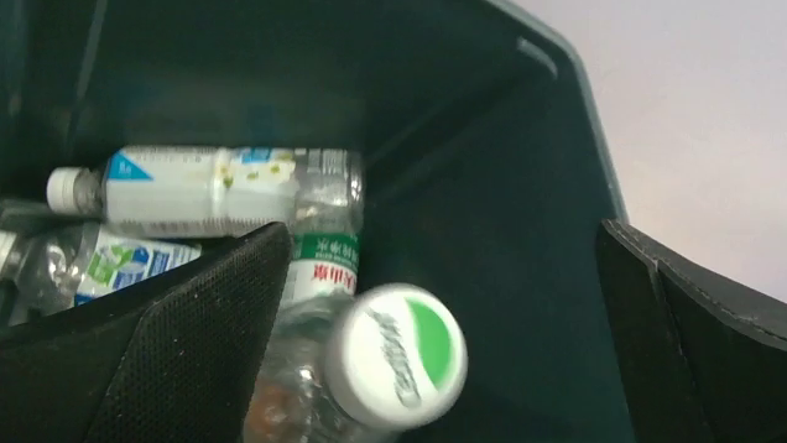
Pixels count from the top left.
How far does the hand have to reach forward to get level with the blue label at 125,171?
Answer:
14.6 cm
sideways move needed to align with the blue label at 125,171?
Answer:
22.0 cm to the left
